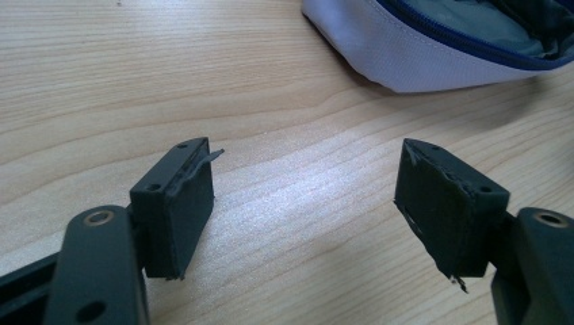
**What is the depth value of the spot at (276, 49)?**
167 mm

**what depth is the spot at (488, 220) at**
68 mm

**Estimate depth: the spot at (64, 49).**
128 mm

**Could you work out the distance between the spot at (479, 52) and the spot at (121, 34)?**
174 mm

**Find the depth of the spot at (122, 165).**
109 mm

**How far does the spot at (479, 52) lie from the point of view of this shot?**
142 mm

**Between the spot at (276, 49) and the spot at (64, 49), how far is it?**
101 mm

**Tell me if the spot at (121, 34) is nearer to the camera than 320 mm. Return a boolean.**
True

